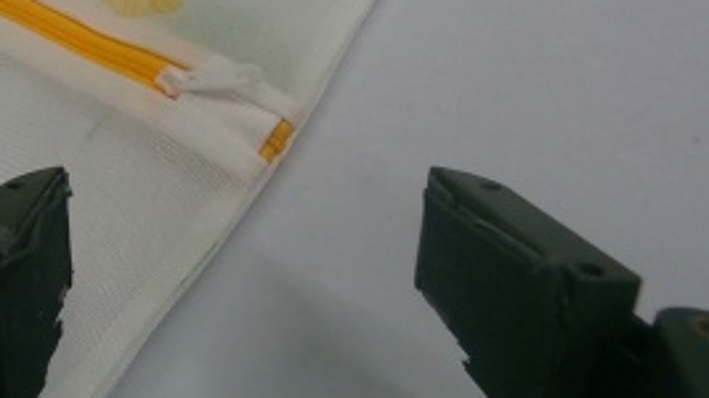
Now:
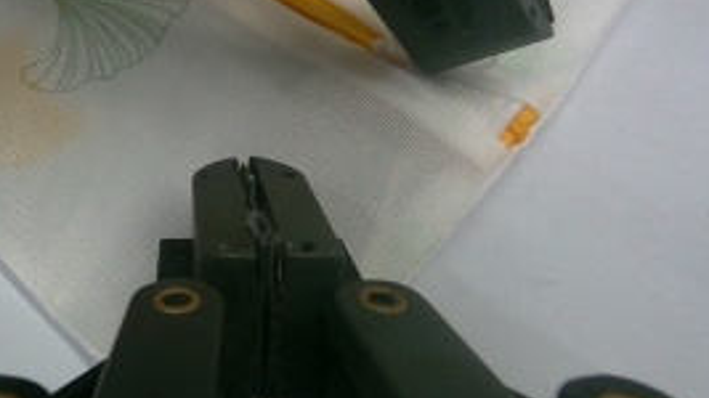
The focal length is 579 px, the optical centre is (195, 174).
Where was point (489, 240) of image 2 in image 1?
[262, 235]
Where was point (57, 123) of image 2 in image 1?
out of view
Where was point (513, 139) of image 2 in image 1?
[273, 151]
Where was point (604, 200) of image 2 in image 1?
[350, 188]
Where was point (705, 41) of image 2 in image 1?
[417, 52]
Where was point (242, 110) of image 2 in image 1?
[50, 156]
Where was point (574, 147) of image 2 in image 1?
[325, 149]
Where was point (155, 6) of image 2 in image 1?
out of view
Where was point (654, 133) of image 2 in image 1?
[385, 130]
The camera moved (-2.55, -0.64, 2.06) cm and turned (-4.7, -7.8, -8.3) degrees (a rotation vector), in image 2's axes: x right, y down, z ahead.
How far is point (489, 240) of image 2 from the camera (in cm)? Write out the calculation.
Same point in image 1: (262, 235)
Lens distortion: small
With the camera's turn undone = (262, 235) rotated by (4.7, 7.8, 8.3) degrees = (336, 203)
Shift in x = 336 - 489 = -153 px
Pixels from centre = 336 - 195 = 141 px
Depth = (focal length * move right - pixels from centre * move ahead) / shift = (579 * (-2.55) - 141 * 2.06) / (-153) = (-1476.45 - 290.46) / (-153) = -1766.91 / (-153) = 11.5 cm
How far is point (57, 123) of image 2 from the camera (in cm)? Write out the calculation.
Same point in image 1: out of view, so can't triangulate
Estimated depth: about 13.4 cm
